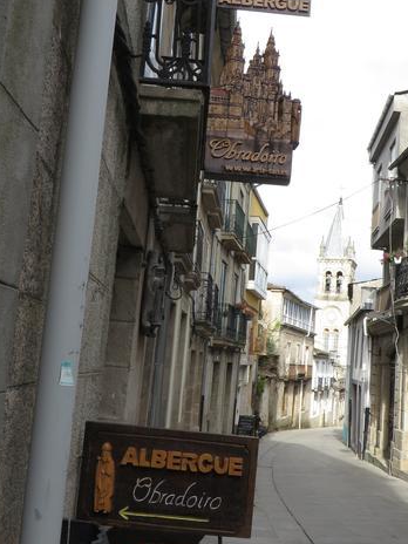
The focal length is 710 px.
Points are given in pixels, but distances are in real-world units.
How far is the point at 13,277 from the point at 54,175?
1.76 feet

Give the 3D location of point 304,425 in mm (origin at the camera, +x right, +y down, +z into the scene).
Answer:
(7943, 12104, 55746)

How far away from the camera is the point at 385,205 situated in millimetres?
21250

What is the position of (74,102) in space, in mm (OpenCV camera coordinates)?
(-423, -554, 2334)

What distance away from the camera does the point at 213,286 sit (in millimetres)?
20831

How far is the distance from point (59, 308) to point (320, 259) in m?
75.2

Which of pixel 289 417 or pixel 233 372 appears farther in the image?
pixel 289 417

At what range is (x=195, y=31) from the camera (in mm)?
4748

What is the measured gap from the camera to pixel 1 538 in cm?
209

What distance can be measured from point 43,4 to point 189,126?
238 centimetres

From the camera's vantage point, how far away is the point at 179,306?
11804mm

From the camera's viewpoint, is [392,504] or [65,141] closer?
[65,141]

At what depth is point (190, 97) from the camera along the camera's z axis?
4.25 m

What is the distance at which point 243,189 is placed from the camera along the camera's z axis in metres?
28.2

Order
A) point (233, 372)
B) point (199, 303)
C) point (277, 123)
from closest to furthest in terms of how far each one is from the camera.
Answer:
point (277, 123) < point (199, 303) < point (233, 372)

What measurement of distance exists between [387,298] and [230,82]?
14829 millimetres

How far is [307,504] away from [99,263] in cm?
1075

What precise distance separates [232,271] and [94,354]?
74.7 ft

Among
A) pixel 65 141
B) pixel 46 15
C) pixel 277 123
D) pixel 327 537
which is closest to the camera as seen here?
pixel 46 15

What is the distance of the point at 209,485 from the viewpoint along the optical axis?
10.1ft

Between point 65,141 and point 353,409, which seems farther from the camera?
point 353,409

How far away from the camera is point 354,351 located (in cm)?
3289

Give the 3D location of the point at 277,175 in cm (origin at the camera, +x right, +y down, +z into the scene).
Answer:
(69, -91, 664)
